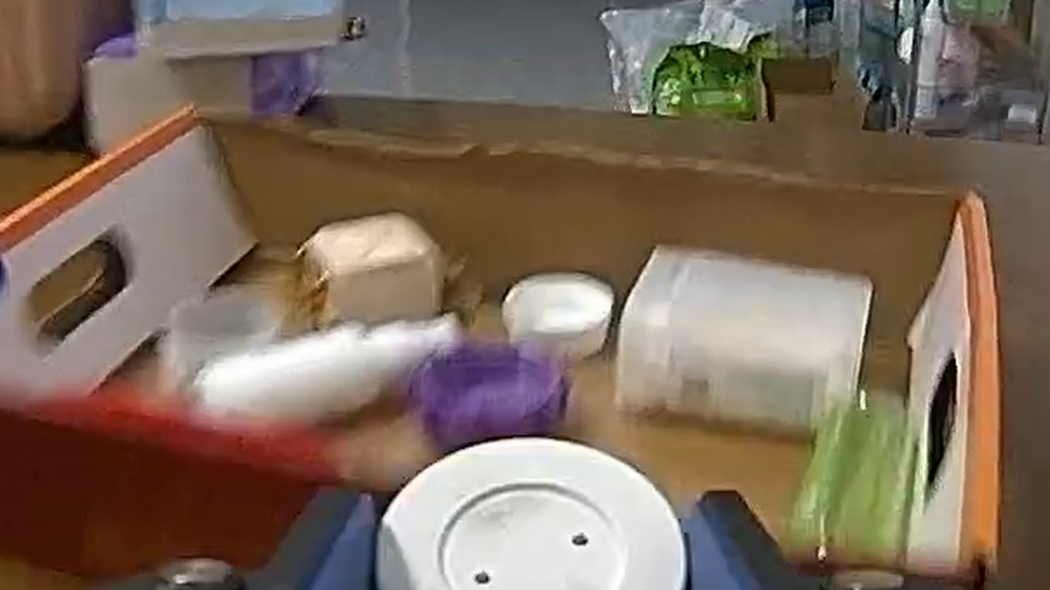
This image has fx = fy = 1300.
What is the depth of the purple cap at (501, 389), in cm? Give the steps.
Actual size ≈ 5.3 cm
Endpoints: (413, 405), (568, 378)
Apparent size = √((568 - 413)² + (405 - 378)²) = 157 px
Depth = focal length × actual size / apparent size = 1300 × 5.3 / 157 = 43.9 cm
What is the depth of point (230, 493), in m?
0.319
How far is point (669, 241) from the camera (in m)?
0.503
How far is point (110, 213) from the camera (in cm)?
48.1
